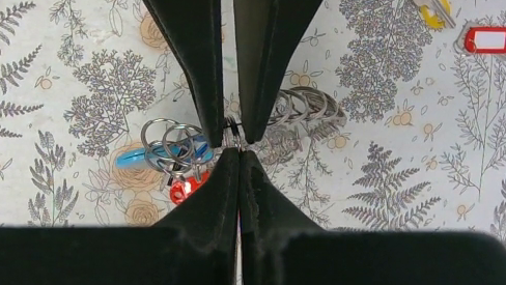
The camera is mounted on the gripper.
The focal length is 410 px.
- How much more must the gripper move forward for its fingers to be level with the red-tagged key at pixel (483, 39)?
(a) 278 millimeters
(b) 113 millimeters
(c) 178 millimeters
- (c) 178 millimeters
- Which way should I jog the tool to line it up with the red-tagged key at pixel (483, 39), left or right?
(a) left
(b) right
- (b) right
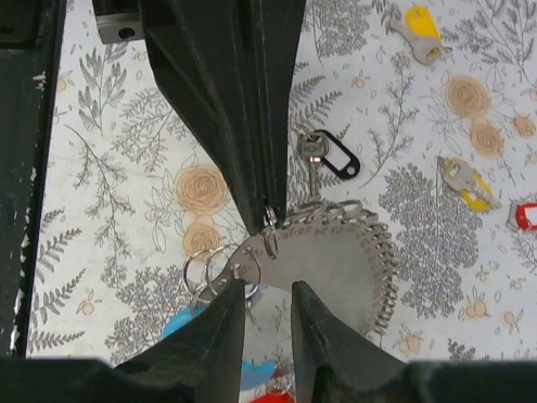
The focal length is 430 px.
- How much more must the gripper move forward for its fingers to be level with the yellow tag at pixel (419, 19)?
(a) 1173 millimeters
(b) 2308 millimeters
(c) 303 millimeters
(d) 596 millimeters
- (c) 303 millimeters
- Which way should I jog the tool to line it up with the yellow tag at pixel (419, 19), left or right?
(a) left
(b) right
- (b) right
